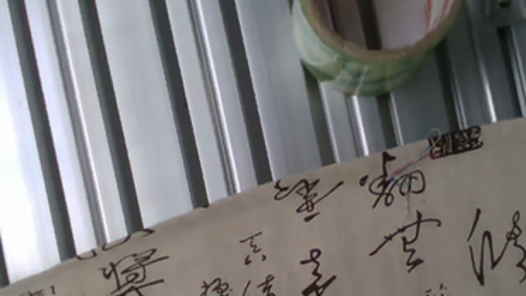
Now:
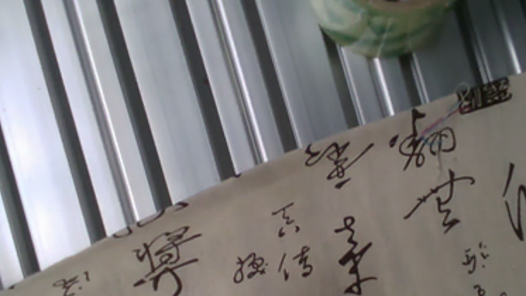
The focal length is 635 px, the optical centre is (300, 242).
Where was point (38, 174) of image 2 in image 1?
[14, 184]
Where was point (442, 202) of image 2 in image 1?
[407, 241]
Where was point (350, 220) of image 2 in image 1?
[316, 253]
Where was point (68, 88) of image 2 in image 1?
[49, 102]
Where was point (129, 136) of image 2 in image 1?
[105, 153]
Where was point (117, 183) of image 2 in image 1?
[90, 200]
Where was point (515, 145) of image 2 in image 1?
[483, 192]
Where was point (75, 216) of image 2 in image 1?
[47, 229]
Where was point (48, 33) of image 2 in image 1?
[33, 46]
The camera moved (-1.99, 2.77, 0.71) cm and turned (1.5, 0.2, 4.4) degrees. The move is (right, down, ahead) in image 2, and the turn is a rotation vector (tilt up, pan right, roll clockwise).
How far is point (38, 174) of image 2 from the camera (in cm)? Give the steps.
Same point in image 1: (14, 184)
Lens distortion: small
Corrected for the turn = (14, 184) rotated by (-1.5, -0.2, -4.4) degrees = (9, 223)
Parallax in y = 223 - 174 = 49 px
Pixels from centre = 223 - 242 = -19 px
Depth = (focal length · move down - pixels from centre · move ahead) / parallax = (635 · 2.77 - (-19) · 0.71) / 49 = (1758.95 - (-13.49)) / 49 = 1772.44 / 49 = 36.2 cm
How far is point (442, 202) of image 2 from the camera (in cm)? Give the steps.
Same point in image 1: (407, 241)
Lens distortion: small
Corrected for the turn = (407, 241) rotated by (-1.5, -0.2, -4.4) degrees = (405, 249)
Parallax in y = 249 - 202 = 47 px
Pixels from centre = 249 - 242 = 7 px
Depth = (focal length · move down - pixels from centre · move ahead) / parallax = (635 · 2.77 - 7 · 0.71) / 47 = (1758.95 - 4.97) / 47 = 1753.98 / 47 = 37.3 cm
